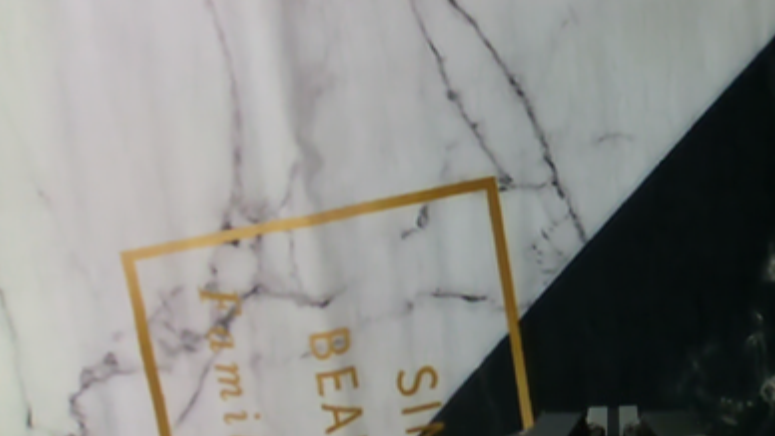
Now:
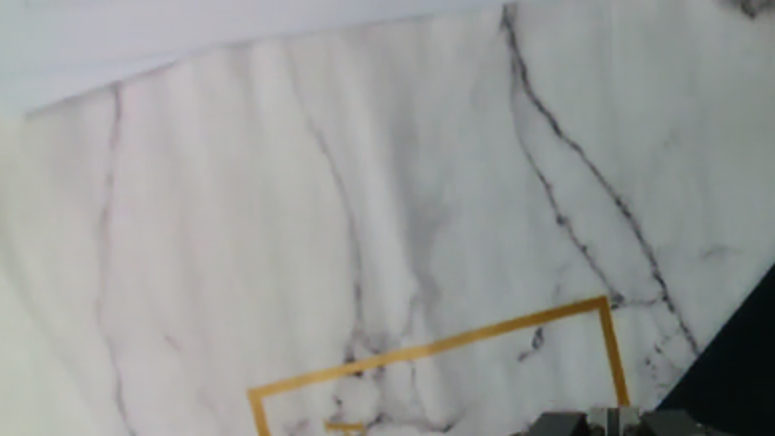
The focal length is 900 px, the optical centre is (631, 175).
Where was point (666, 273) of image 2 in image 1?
[557, 156]
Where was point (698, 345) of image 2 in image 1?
[586, 232]
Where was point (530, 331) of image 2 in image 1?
[415, 208]
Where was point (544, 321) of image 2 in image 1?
[430, 199]
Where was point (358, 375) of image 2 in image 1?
[235, 243]
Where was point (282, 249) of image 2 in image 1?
[160, 106]
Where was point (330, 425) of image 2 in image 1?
[205, 293]
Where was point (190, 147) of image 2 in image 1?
out of view
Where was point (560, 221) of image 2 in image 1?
[450, 95]
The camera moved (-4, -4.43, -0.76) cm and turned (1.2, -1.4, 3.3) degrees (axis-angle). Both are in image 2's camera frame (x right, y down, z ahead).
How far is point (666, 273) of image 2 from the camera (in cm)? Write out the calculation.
Match in image 1: (557, 156)
Lens distortion: small
With the camera's turn undone = (557, 156) rotated by (-1.2, 1.4, -3.3) degrees = (579, 179)
Shift in y = 179 − 273 = -94 px
Pixels from centre = 179 − 175 = 4 px
Depth = (focal length × move down − pixels from centre × move ahead) / shift = (900 × (-4.43) − 4 × (-0.76)) / (-94) = (-3987 − (-3.04)) / (-94) = -3983.96 / (-94) = 42.4 cm
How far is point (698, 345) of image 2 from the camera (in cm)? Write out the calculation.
Match in image 1: (586, 232)
Lens distortion: small
With the camera's turn undone = (586, 232) rotated by (-1.2, 1.4, -3.3) degrees = (612, 253)
Shift in y = 253 − 345 = -92 px
Pixels from centre = 253 − 175 = 78 px
Depth = (focal length × move down − pixels from centre × move ahead) / shift = (900 × (-4.43) − 78 × (-0.76)) / (-92) = (-3987 − (-59.28)) / (-92) = -3927.72 / (-92) = 42.7 cm
